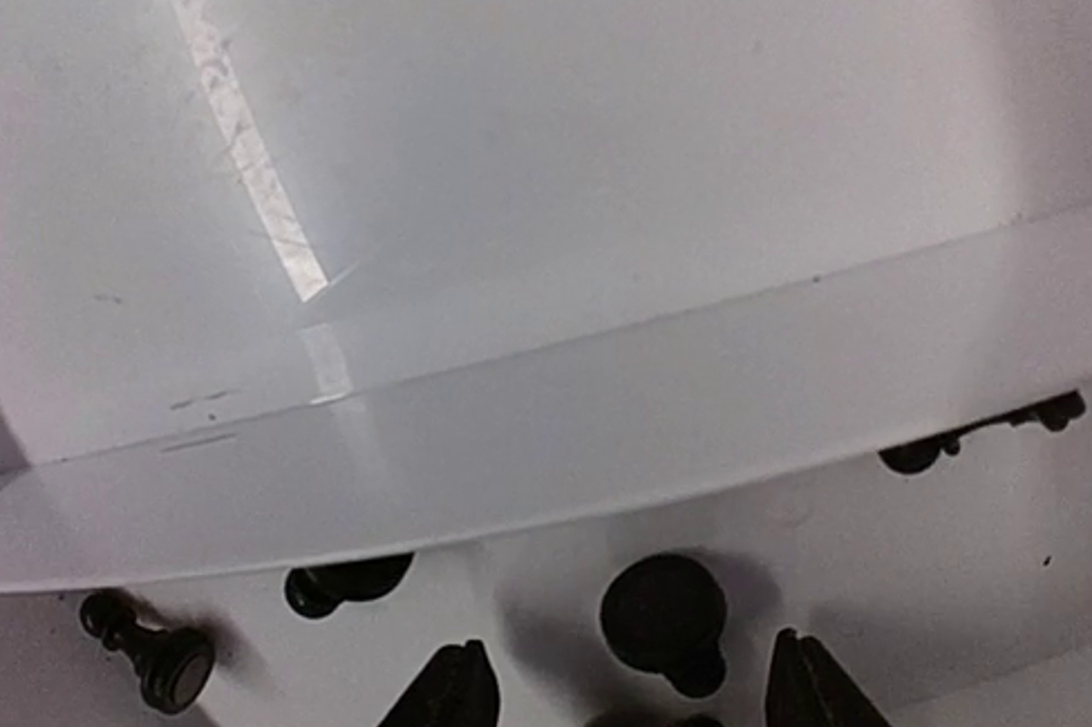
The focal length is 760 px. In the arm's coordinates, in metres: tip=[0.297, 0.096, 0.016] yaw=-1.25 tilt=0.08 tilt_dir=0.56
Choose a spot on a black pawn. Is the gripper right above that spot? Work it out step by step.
Black pawn: at (173, 661)
Going straight down, the gripper lands at: (626, 669)
Error right in the picture ~ -0.071 m
Error up in the picture ~ -0.006 m
Picture right, in the arm's axes = (cos(yaw), sin(yaw)) = (cos(-1.25), sin(-1.25)) = (0.315, -0.949)
Picture up, in the arm's axes = (-sin(yaw), cos(yaw)) = (0.949, 0.315)
Move = error right * picture right + error up * picture up = -0.071 * (0.315, -0.949) + (-0.006) * (0.949, 0.315) = (-0.028, 0.065) m
Target = tip + move = (0.297, 0.096) + (-0.028, 0.065) = (0.269, 0.161) m
Length of the move = sqrt((-0.028)**2 + 0.065**2) = 0.071 m
Lined up (within 0.02 m)? 0.071 >= 0.02, so no
